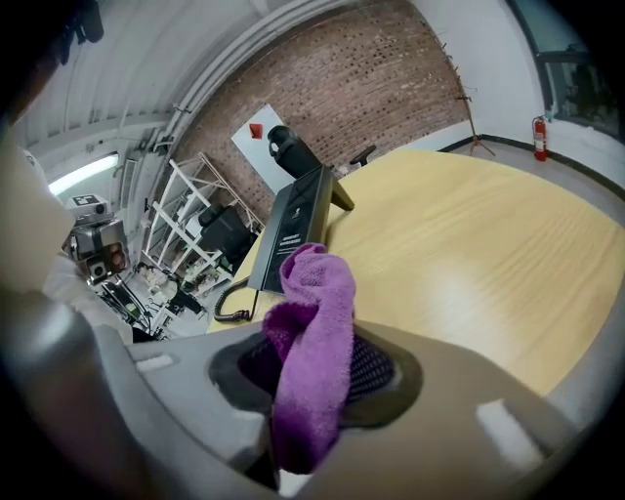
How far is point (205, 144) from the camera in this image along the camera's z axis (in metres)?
1.60

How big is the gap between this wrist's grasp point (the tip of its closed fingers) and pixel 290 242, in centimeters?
8.8

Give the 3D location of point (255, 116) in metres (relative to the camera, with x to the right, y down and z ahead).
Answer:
(-0.558, -1.194, 1.024)

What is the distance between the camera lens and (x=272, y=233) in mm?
206

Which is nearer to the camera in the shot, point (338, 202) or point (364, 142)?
point (338, 202)

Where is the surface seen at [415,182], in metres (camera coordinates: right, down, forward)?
(0.165, -0.109, 0.207)

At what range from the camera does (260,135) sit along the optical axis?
3.718ft

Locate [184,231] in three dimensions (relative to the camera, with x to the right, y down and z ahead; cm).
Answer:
(-214.6, -24.7, 190.5)

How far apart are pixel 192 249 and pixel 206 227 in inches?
80.17

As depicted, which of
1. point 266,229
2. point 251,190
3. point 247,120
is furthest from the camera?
point 251,190

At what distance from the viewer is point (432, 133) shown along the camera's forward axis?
1.34m

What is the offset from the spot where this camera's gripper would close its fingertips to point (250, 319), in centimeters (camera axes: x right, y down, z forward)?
(-8.2, 4.6, 7.1)

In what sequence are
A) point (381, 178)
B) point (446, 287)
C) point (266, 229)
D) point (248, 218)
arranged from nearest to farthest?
1. point (446, 287)
2. point (266, 229)
3. point (381, 178)
4. point (248, 218)

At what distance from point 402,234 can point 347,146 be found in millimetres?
1971

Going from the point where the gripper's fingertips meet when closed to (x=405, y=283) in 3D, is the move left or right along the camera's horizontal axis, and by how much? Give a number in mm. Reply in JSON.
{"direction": "right", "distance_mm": 78}

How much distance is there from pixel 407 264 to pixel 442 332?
0.208 ft

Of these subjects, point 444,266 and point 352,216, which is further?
point 352,216

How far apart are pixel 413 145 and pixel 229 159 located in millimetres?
2538

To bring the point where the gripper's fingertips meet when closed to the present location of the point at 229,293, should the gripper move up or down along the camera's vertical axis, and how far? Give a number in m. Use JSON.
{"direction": "down", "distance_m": 0.049}

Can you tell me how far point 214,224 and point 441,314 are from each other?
1877 millimetres

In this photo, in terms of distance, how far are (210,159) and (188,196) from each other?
2.193 feet

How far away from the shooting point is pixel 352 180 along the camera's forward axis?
39.6 centimetres

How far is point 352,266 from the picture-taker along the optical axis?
0.15 meters

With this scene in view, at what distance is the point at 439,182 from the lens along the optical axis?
16.9cm

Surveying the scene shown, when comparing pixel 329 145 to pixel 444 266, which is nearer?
pixel 444 266

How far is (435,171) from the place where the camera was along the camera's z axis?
0.644ft

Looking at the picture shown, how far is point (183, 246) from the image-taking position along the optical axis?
2695mm
